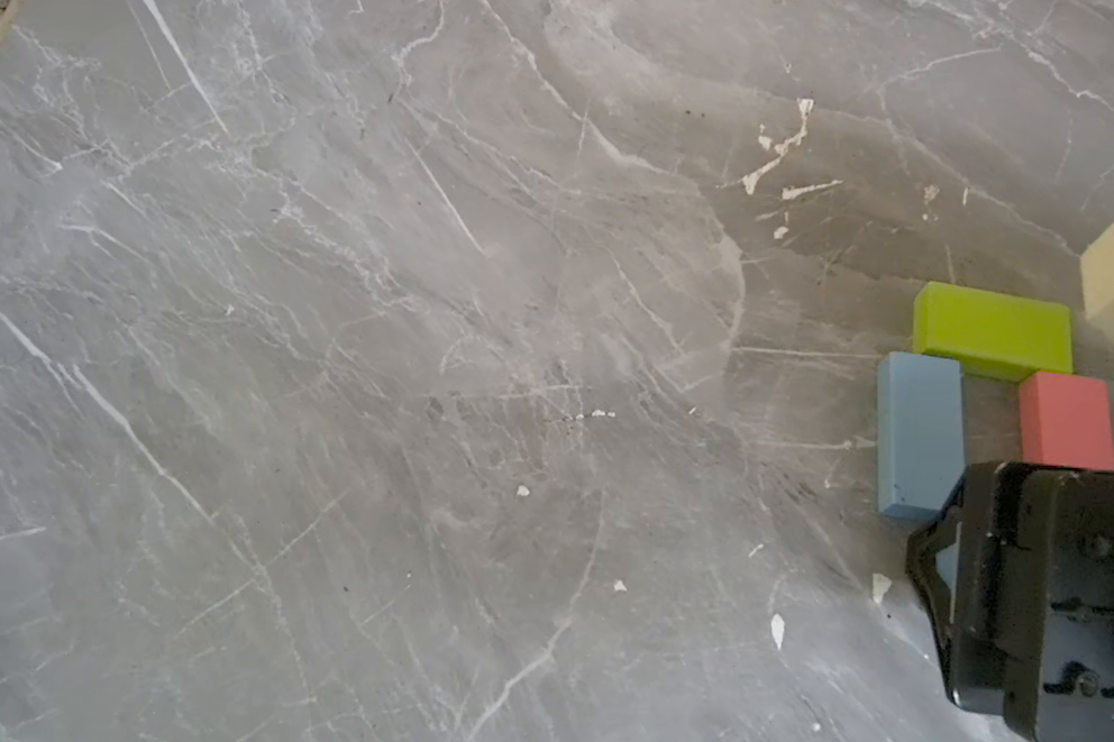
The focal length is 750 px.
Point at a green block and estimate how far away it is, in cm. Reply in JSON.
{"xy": [1010, 335], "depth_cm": 30.7}
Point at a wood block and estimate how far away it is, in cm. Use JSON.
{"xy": [1061, 400], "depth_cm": 29.8}
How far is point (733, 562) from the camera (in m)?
0.286
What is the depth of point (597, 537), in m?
0.286
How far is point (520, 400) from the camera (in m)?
0.302
